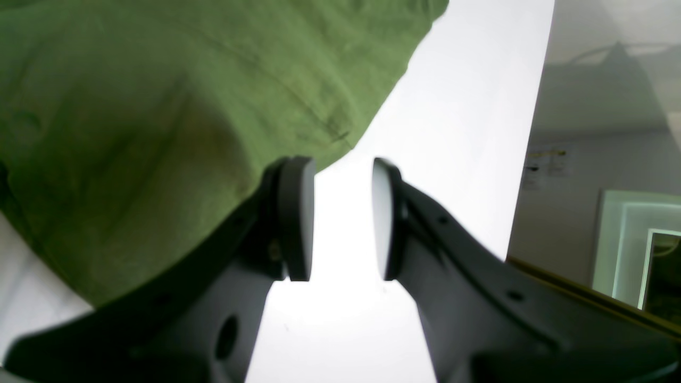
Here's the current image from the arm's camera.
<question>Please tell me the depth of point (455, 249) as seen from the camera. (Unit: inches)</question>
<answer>2.7 inches</answer>
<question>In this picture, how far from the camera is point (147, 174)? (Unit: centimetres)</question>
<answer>16.2 centimetres</answer>
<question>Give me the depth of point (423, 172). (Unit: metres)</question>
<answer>0.270 metres</answer>
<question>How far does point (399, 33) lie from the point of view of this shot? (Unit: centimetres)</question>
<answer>24.8 centimetres</answer>
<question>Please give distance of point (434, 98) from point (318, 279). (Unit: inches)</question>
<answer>7.6 inches</answer>
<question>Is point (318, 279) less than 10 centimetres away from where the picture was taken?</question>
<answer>no</answer>
